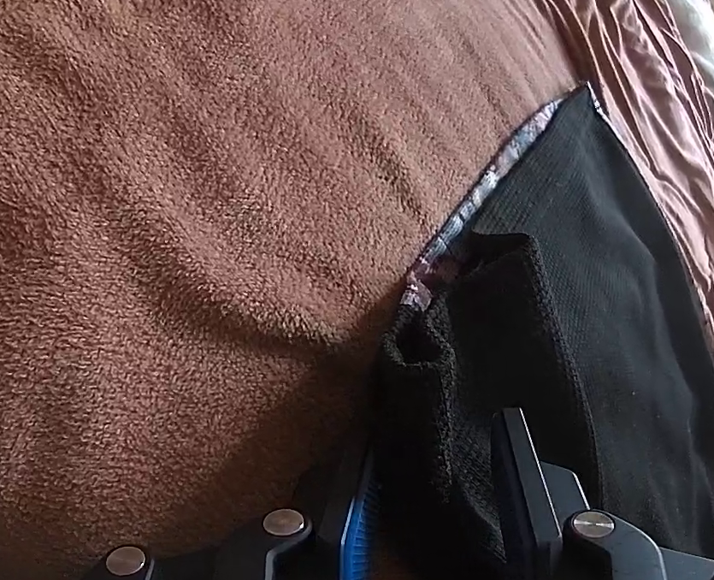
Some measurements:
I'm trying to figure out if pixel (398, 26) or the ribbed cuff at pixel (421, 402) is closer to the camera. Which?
ribbed cuff at pixel (421, 402)
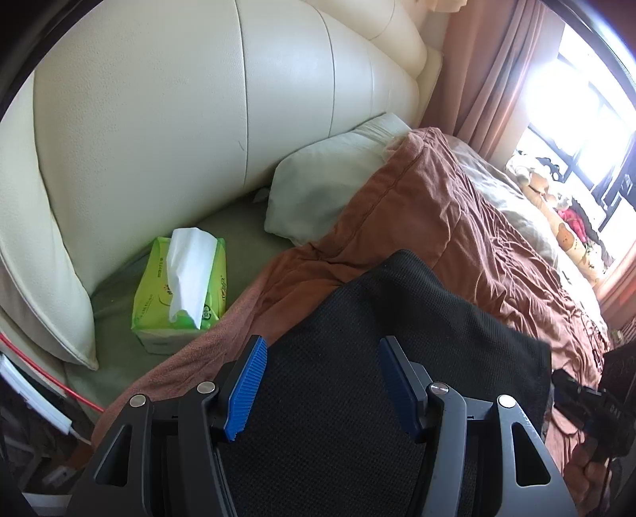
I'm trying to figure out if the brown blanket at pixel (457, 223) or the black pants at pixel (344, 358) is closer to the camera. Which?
black pants
